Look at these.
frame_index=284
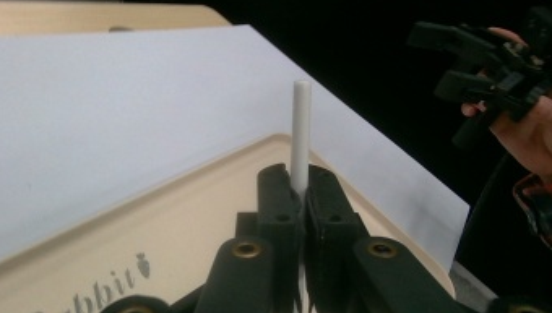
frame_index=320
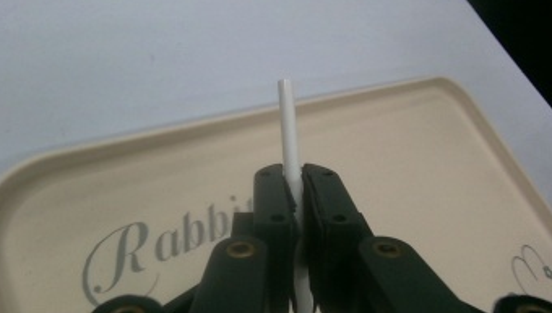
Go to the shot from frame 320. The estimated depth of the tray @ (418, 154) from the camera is 11 in.
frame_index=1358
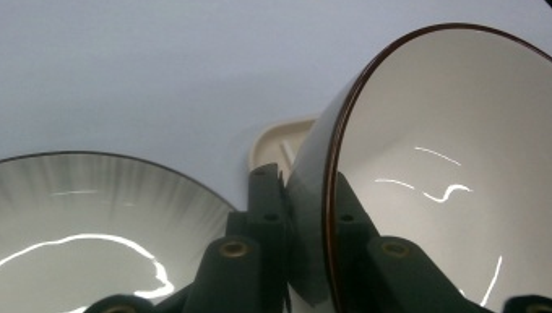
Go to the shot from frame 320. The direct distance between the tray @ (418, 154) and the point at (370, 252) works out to 9 in.
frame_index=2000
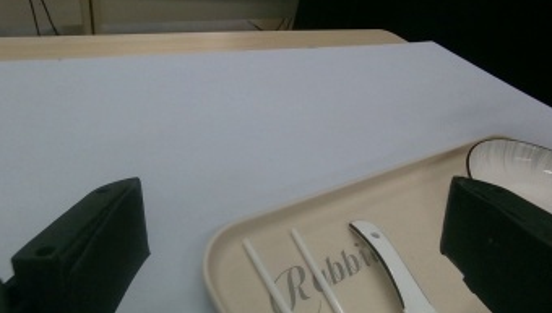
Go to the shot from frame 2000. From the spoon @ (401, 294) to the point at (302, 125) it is 7 in.
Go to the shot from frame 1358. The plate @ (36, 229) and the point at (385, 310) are 6 in apart.
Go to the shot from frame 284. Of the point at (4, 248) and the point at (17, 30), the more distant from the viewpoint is the point at (17, 30).
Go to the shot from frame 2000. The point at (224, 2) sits 65 in from the camera.
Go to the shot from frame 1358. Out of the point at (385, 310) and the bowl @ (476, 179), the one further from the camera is the bowl @ (476, 179).
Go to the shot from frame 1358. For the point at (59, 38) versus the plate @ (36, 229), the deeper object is the point at (59, 38).
